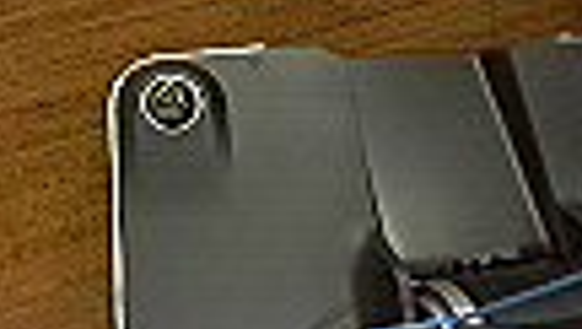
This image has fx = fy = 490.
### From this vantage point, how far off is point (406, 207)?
48.3 cm from the camera.

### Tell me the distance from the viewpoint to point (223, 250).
It's roughly 42.4 cm from the lens.

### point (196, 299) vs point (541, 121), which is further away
Point (541, 121) is the more distant one.

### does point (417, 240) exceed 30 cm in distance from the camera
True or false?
true

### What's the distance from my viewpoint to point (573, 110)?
Roughly 53.3 cm.

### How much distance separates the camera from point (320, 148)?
Its depth is about 46.4 cm.

